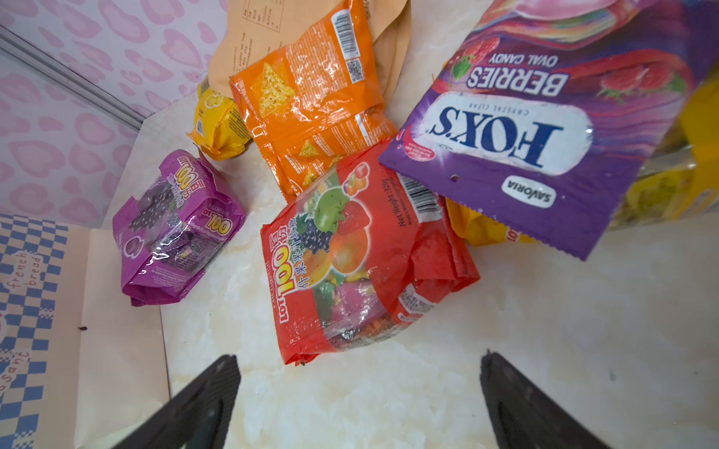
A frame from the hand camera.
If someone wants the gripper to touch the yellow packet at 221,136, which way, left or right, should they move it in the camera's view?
left

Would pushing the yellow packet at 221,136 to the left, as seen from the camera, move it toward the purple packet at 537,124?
no

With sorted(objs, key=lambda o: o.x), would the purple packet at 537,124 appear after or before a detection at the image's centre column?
after

